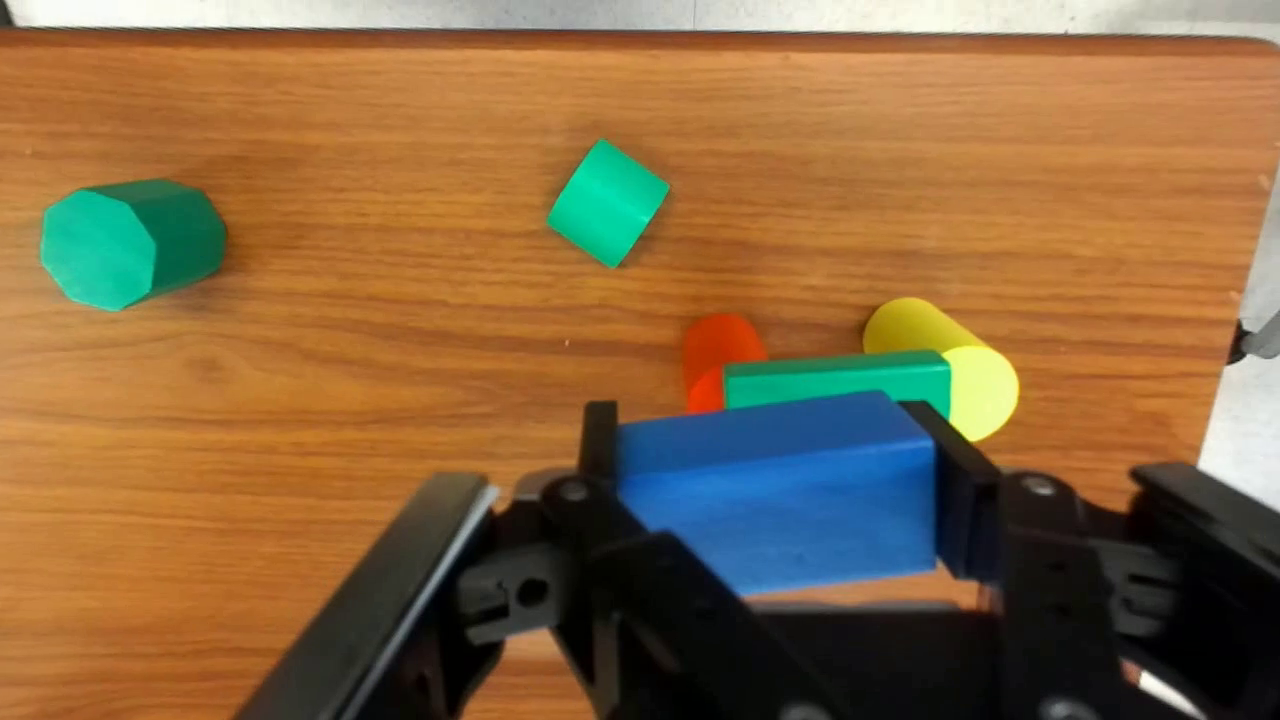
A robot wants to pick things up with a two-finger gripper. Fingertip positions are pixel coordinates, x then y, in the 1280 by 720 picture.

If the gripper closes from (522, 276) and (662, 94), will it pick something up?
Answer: Yes

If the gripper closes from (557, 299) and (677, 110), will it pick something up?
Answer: Yes

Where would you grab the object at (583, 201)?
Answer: [[546, 160], [668, 244]]

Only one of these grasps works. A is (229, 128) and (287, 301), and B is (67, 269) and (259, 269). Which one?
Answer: B

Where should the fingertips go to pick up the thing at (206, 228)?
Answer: [[122, 151], [192, 318]]

